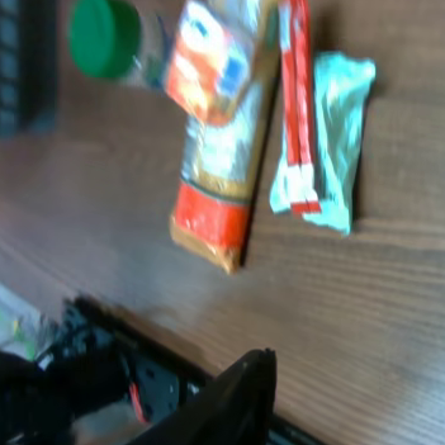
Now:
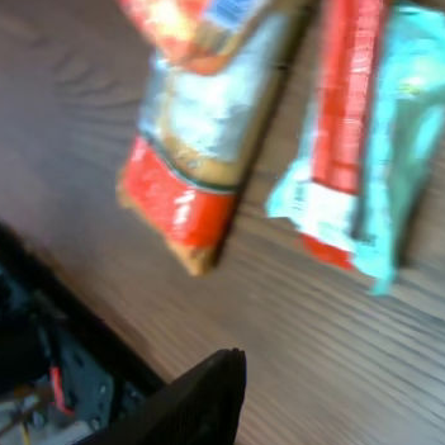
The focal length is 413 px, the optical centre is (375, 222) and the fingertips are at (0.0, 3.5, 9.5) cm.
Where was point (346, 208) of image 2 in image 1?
[312, 178]
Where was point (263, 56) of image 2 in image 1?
[253, 110]
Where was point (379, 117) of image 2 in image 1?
[319, 118]
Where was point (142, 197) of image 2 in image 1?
[188, 224]
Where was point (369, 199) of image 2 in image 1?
[324, 170]
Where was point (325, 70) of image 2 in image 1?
[285, 103]
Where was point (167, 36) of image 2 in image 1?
[195, 104]
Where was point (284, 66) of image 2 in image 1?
[267, 117]
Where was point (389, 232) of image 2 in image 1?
[340, 187]
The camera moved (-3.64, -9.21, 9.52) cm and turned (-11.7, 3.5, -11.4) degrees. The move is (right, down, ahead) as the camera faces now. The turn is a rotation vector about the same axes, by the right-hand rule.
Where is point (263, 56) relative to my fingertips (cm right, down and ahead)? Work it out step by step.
Match in image 1: (253, 110)
Lens distortion: small
Corrected for the turn = (253, 110) rotated by (11.7, -3.5, 11.4) degrees = (249, -18)
Disparity in y = -18 - 56 = -74 px
Pixels from centre = -18 - 222 = -240 px
Depth = (focal length · move down - pixels from centre · move ahead) / disparity = (413 · (-9.21) - (-240) · 9.52) / (-74) = (-3803.73 - (-2284.8)) / (-74) = -1518.93 / (-74) = 20.5 cm
Right of the camera = (x - centre x) · depth / focal length = (263 - 375) · 20.5 / 413 = -5.6 cm
Down from the camera = (y - centre y) · depth / focal length = (56 - 222) · 20.5 / 413 = -8.2 cm
From the fingertips = (right, down, depth) - fingertips = (-5.6, -8.2, 20.5) - (0.0, 3.5, 9.5) = (-5.6, -11.7, 11.0) cm
If I closed now, would that point be between the fingertips? no
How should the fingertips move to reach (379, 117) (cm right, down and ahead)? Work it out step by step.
Match in image 1: (319, 118)
Lens distortion: small
Corrected for the turn = (319, 118) rotated by (11.7, -3.5, 11.4) degrees = (320, 8)
Disparity in y = 8 - 117 = -109 px
Pixels from centre = 8 - 222 = -214 px
Depth = (focal length · move down - pixels from centre · move ahead) / disparity = (413 · (-9.21) - (-214) · 9.52) / (-109) = (-3803.73 - (-2037.28)) / (-109) = -1766.45 / (-109) = 16.2 cm
Right of the camera = (x - centre x) · depth / focal length = (379 - 375) · 16.2 / 413 = 0.2 cm
Down from the camera = (y - centre y) · depth / focal length = (117 - 222) · 16.2 / 413 = -4.1 cm
From the fingertips = (right, down, depth) - fingertips = (0.2, -4.1, 16.2) - (0.0, 3.5, 9.5) = (0.2, -7.6, 6.7) cm
If I closed now, would that point be between the fingertips? no
